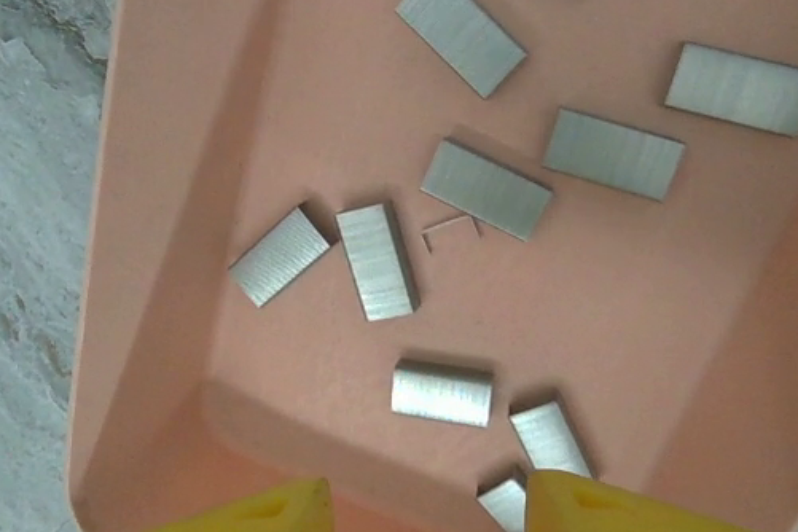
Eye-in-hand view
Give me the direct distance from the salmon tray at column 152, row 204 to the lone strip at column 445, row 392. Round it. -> 8 cm
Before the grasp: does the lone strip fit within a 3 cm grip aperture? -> yes
